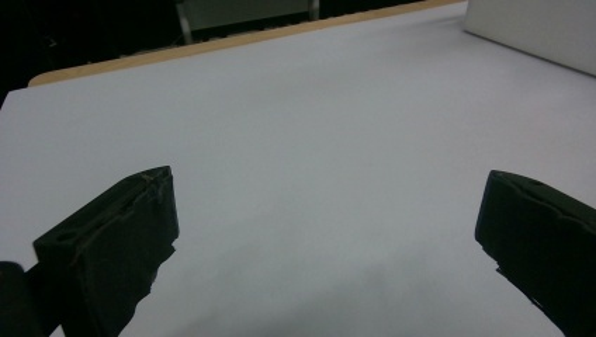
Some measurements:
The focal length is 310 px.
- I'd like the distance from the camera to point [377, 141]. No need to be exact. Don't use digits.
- twenty-six centimetres
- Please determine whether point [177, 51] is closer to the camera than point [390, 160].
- no
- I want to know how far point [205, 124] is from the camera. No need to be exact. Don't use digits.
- twenty-eight centimetres
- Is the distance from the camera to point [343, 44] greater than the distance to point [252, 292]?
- yes
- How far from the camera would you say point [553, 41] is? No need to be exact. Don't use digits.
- thirty-five centimetres
